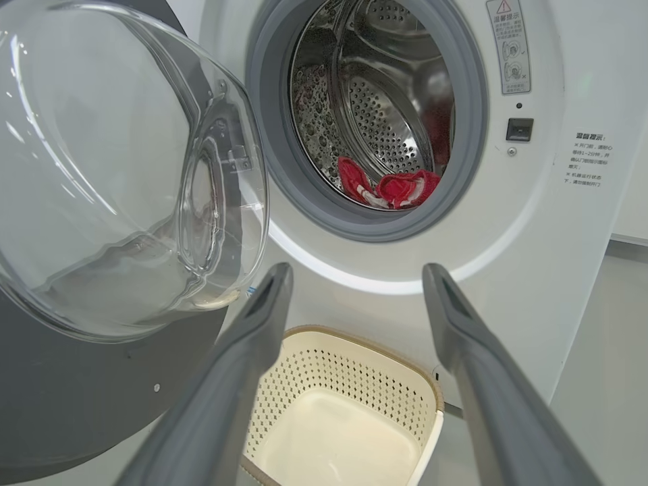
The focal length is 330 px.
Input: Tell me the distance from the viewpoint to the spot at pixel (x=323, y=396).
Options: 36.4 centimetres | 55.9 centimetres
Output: 55.9 centimetres
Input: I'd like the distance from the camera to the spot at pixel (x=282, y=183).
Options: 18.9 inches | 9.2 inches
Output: 18.9 inches
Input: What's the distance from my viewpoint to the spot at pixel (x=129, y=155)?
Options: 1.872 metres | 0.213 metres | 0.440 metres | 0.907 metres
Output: 0.213 metres
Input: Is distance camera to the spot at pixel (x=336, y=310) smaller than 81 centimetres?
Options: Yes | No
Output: Yes
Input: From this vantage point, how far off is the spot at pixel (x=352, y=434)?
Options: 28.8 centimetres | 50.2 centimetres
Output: 50.2 centimetres
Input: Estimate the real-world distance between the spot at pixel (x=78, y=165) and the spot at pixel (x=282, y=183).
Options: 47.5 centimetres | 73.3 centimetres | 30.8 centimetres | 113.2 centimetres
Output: 30.8 centimetres
